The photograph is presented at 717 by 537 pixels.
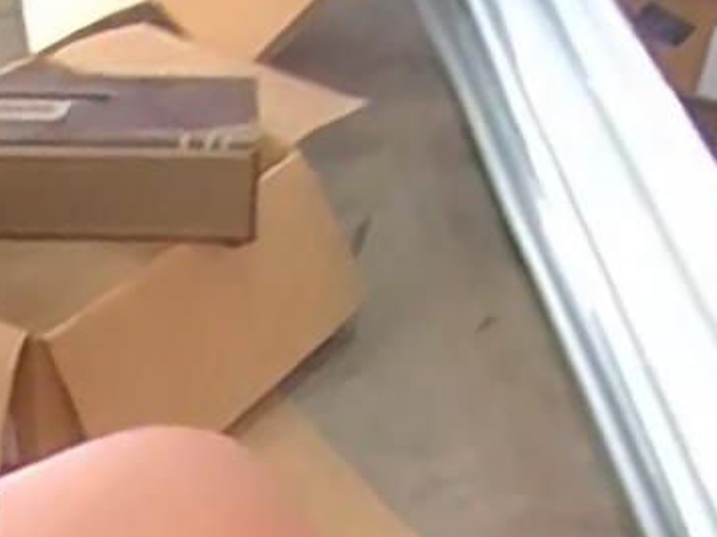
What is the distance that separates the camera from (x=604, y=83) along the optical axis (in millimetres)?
1282

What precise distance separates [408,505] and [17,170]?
1.232ft

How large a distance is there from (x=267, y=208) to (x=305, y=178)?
42mm

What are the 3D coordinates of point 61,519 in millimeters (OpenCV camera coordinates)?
(-99, 84, 447)

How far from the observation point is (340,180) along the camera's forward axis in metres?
1.417

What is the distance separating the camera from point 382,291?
1.157 m

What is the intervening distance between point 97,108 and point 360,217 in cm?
44.9

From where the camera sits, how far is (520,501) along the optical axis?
98.9cm

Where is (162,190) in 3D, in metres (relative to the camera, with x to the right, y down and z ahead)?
(-0.143, -0.057, 0.981)

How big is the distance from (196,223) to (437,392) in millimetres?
249

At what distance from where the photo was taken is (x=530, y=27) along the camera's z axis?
56.38 inches

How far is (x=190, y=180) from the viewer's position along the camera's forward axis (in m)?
0.982

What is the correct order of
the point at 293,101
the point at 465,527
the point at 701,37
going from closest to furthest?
the point at 465,527
the point at 293,101
the point at 701,37

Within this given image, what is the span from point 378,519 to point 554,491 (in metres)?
0.138

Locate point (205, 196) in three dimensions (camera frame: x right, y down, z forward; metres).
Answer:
(-0.112, -0.052, 0.986)

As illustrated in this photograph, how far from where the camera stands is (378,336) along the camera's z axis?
111.6 cm

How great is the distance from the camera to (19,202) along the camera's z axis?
0.977 m

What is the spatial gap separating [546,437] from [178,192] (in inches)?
13.51

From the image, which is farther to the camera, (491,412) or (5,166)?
(491,412)

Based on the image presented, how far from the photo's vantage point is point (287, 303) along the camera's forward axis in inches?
46.44

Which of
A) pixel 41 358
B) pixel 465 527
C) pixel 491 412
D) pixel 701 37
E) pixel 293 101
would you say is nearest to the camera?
pixel 41 358
